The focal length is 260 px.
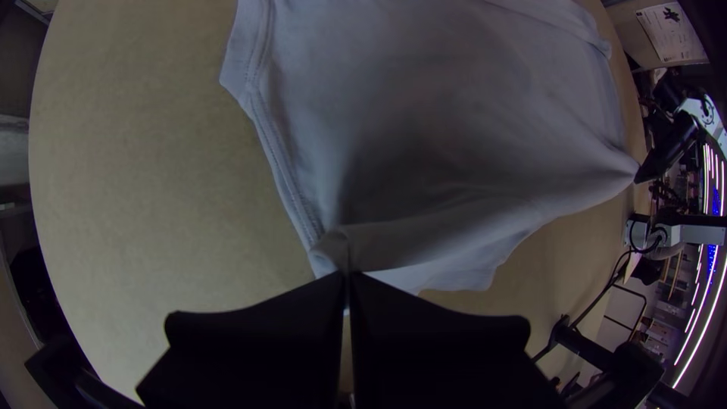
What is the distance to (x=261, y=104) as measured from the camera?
154mm

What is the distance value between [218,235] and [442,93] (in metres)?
0.193

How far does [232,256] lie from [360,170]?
4.20 inches

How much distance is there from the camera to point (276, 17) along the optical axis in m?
0.147

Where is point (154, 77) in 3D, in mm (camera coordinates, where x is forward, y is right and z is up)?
(139, -145, 98)

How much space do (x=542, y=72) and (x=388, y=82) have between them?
0.185 m

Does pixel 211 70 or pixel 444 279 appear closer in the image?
pixel 211 70

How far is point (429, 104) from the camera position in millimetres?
176

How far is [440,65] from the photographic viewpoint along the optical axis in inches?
6.82

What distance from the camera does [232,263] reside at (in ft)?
0.553

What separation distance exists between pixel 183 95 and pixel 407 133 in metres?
0.164

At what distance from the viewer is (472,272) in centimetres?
19.7

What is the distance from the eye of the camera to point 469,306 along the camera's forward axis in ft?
0.705

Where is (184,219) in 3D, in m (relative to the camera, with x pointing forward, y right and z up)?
(0.158, -0.114, -0.008)

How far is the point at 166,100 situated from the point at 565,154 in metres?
0.373

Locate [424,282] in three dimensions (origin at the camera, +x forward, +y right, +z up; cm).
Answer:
(18.9, 5.9, -5.8)

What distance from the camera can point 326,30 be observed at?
6.06 inches

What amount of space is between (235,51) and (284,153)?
0.086 m

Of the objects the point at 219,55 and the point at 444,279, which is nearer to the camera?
the point at 219,55

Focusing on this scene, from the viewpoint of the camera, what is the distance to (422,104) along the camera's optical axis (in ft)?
0.575
